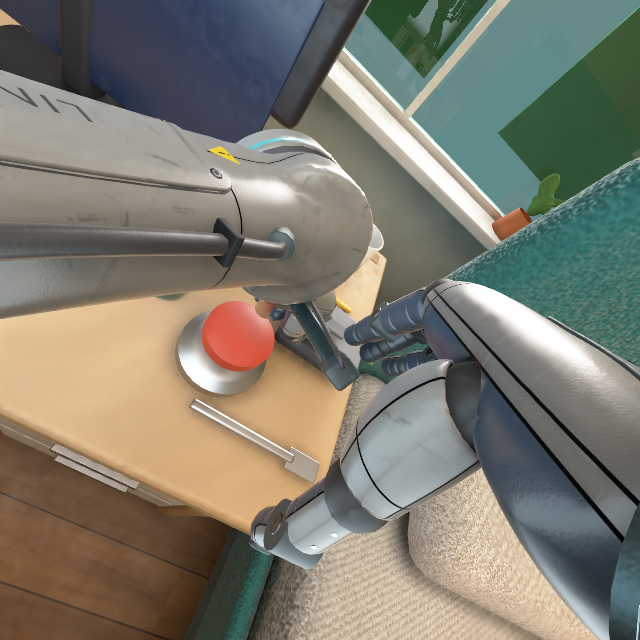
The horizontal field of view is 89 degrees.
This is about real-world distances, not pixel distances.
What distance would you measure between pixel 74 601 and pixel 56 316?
0.850 meters

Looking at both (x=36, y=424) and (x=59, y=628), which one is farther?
(x=59, y=628)

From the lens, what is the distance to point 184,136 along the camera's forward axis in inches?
4.25

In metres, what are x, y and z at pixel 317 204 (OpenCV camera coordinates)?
(-0.001, -0.052, 0.145)

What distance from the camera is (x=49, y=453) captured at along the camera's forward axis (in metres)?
0.785

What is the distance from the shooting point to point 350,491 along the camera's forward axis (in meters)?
0.092

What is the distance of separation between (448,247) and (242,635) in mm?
1332

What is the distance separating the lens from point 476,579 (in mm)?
655

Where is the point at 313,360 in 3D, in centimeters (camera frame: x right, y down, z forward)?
(-1.0, 6.4, 50.9)

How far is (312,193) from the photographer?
142mm

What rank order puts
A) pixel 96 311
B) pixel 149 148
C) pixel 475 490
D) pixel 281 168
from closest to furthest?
pixel 149 148, pixel 281 168, pixel 96 311, pixel 475 490

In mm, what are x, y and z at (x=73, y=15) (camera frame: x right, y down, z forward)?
(-315, -389, 411)

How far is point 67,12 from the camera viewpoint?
16.17 inches

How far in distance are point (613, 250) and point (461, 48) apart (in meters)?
0.794

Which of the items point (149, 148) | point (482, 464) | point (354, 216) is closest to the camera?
point (482, 464)

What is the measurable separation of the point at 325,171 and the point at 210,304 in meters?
0.384

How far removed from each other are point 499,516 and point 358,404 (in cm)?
40.5

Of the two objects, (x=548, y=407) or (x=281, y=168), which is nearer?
(x=548, y=407)

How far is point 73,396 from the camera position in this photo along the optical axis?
344 millimetres

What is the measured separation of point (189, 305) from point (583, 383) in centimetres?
47.0

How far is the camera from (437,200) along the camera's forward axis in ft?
3.596

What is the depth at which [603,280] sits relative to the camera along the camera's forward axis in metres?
0.559

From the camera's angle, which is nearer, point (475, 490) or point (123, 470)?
point (123, 470)
